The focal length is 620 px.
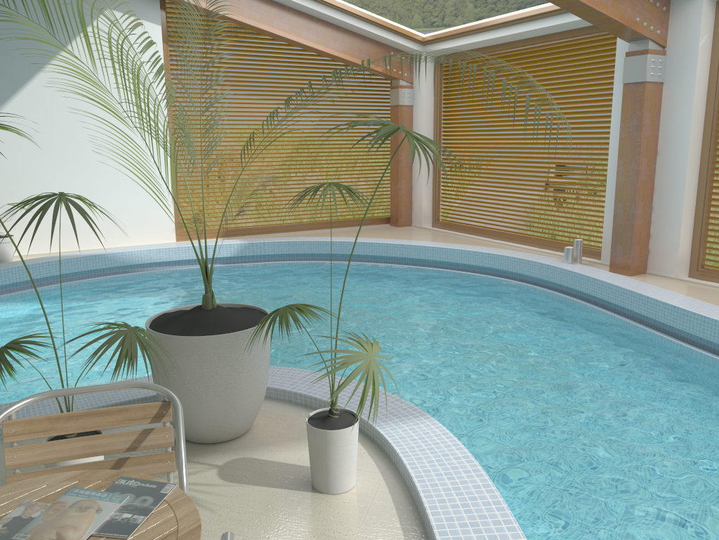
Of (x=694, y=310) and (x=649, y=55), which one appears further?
(x=649, y=55)

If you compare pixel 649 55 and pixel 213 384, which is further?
pixel 649 55

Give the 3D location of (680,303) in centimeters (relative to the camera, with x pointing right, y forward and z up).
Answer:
(298, 579, -31)

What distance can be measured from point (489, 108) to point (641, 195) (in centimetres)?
370

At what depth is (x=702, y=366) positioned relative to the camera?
513 cm

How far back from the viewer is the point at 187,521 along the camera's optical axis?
1453 mm

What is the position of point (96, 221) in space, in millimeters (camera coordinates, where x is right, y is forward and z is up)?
(-3917, 9275, 727)

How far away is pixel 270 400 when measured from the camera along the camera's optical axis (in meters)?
3.89

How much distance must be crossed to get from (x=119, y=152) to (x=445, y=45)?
5.45 metres

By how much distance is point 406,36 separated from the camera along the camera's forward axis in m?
10.5

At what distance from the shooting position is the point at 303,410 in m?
3.75

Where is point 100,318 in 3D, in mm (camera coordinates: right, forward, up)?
(-2775, 6678, -516)

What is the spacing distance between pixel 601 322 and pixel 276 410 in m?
3.99

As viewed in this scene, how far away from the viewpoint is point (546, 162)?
925cm

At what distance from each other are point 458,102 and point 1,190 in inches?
287

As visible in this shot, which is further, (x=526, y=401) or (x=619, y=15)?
(x=619, y=15)

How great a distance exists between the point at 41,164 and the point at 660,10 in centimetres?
813

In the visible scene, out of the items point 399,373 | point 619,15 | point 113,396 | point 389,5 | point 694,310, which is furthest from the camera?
point 389,5

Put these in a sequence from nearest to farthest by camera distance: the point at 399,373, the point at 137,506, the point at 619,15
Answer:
the point at 137,506 → the point at 399,373 → the point at 619,15

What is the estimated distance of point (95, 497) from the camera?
154 centimetres

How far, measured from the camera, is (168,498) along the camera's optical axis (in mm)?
1549

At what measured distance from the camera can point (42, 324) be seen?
646 cm

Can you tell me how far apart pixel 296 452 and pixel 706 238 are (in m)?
5.85
